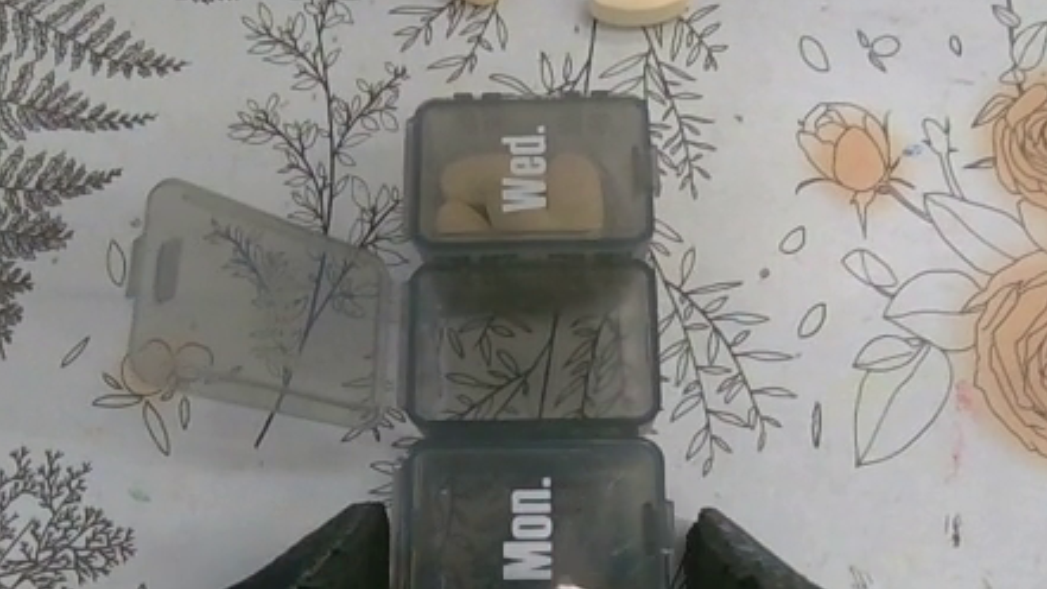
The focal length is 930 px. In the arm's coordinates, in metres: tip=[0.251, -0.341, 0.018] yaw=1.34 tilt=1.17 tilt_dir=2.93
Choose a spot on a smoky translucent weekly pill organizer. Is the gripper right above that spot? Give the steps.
Smoky translucent weekly pill organizer: pixel (511, 345)
Going straight down, the gripper lands at: (532, 532)
Offset right in the picture ≈ -0.003 m
Offset up in the picture ≈ 0.027 m
Picture right, in the arm's axes = (cos(yaw), sin(yaw)) = (cos(1.34), sin(1.34)) = (0.229, 0.973)
Picture up, in the arm's axes = (-sin(yaw), cos(yaw)) = (-0.973, 0.229)
Move = offset right × picture right + offset up × picture up = -0.003 × (0.229, 0.973) + 0.027 × (-0.973, 0.229) = (-0.027, 0.003) m
Target = tip + move = (0.251, -0.341) + (-0.027, 0.003) = (0.224, -0.338) m
Length of the move = √((-0.027)² + 0.003²) = 0.027 m
Lined up (within 0.02 m)? 0.027 ≥ 0.02, so no
